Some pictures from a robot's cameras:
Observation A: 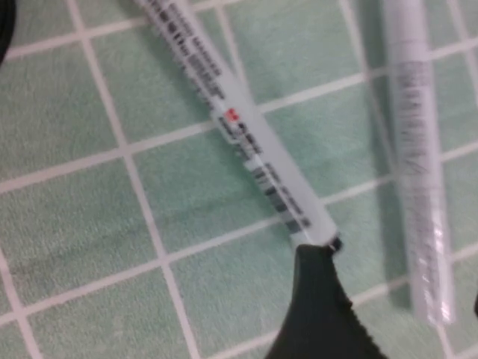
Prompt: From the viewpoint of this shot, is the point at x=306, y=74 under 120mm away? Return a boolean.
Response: False

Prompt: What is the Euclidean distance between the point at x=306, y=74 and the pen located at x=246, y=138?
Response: 38mm

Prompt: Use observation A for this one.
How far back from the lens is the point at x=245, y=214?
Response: 157mm

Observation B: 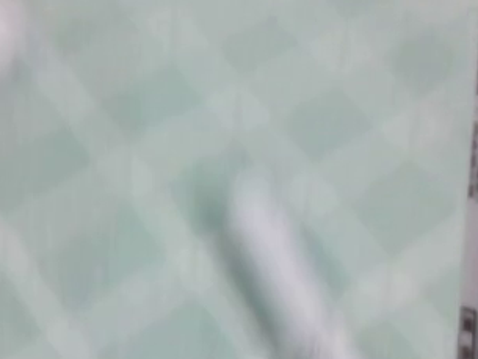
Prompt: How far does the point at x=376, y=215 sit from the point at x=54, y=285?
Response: 114mm

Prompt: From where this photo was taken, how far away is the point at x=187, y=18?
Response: 373mm

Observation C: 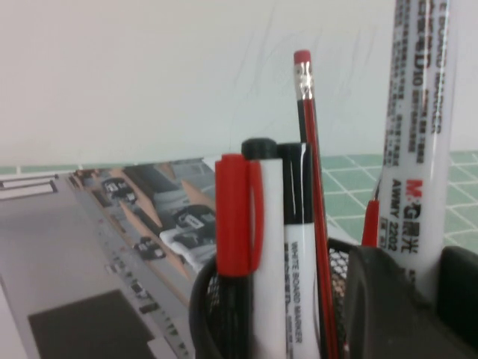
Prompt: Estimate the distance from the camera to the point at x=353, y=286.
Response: 103mm

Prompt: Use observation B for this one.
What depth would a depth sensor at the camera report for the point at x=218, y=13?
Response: 376mm

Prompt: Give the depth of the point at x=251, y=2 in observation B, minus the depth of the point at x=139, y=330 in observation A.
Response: 233mm

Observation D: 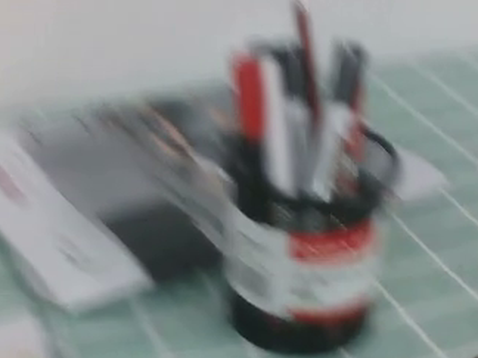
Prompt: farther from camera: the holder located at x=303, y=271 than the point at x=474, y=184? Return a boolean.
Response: False

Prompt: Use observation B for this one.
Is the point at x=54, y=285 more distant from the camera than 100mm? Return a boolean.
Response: True

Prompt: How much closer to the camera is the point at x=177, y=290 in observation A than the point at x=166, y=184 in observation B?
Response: 177mm

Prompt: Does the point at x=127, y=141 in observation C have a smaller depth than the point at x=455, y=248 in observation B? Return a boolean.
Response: False

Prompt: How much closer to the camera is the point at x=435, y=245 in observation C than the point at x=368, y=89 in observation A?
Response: 58mm

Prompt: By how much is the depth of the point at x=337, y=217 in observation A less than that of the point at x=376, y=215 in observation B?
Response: 168mm

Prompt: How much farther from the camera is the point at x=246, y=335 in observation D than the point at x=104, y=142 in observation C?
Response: 102mm

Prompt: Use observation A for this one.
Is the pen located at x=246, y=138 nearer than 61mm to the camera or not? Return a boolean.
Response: False

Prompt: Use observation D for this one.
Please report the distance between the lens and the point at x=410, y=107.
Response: 756mm

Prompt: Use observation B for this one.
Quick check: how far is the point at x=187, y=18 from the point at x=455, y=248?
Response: 134mm

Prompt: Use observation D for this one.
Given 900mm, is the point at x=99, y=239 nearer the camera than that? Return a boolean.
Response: True

